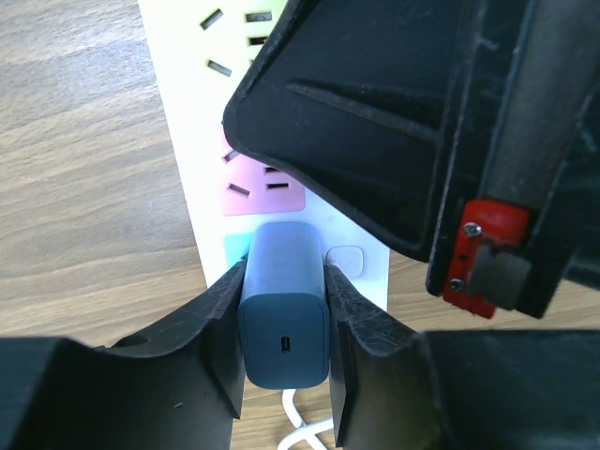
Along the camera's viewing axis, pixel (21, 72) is 14.4 centimetres out.
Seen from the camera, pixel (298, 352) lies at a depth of 10.9 centimetres.
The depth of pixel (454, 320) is 20.5 centimetres.
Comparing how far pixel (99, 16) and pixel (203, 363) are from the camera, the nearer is pixel (203, 363).
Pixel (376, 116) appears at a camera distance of 7.6 centimetres.
